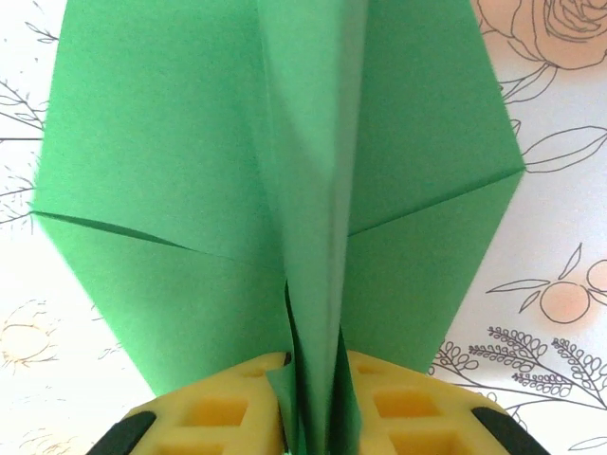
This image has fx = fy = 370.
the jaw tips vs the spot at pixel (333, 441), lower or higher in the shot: Higher.
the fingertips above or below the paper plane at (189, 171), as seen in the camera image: Below.
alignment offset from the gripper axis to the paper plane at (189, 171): Left 0.029 m; up 0.047 m.
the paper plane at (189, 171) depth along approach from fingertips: 0.015 m.
